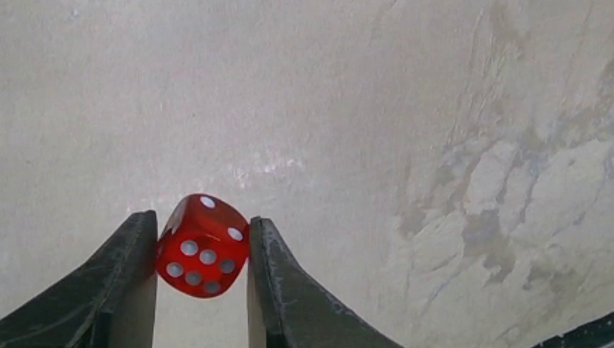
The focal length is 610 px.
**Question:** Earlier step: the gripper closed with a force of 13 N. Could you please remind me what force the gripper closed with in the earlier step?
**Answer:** The gripper closed with a force of 13 N.

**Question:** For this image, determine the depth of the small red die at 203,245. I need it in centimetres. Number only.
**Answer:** 13.7

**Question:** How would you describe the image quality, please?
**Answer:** Slightly soft and grainy

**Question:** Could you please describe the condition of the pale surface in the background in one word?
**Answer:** Worn

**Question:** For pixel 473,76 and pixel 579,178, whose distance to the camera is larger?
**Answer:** pixel 579,178

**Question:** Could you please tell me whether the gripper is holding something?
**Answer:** Yes, the gripper is holding an object between its fingers.

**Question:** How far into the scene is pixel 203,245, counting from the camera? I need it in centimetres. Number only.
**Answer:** 13.7

